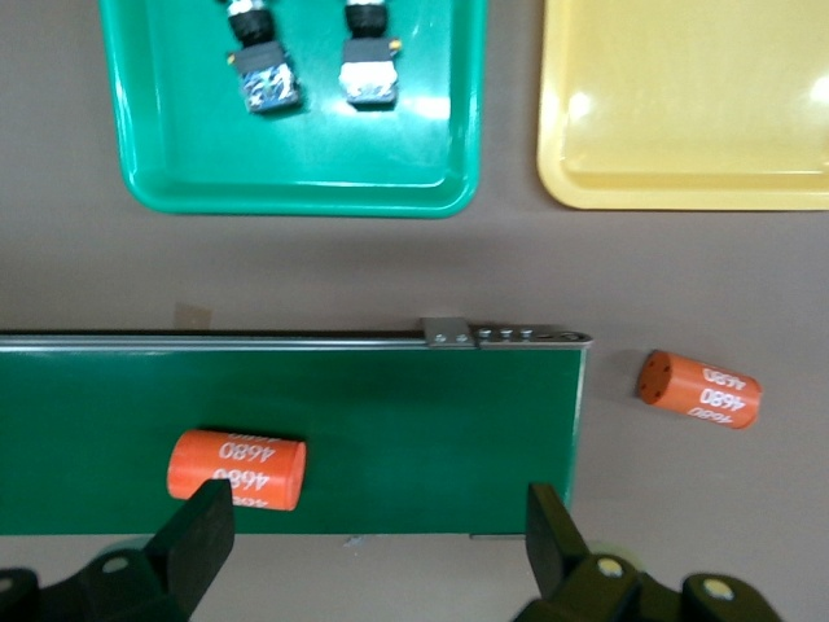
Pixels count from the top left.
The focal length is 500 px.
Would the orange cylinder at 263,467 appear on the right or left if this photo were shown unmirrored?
left

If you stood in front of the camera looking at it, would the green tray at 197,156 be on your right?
yes

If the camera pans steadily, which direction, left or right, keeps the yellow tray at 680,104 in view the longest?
right

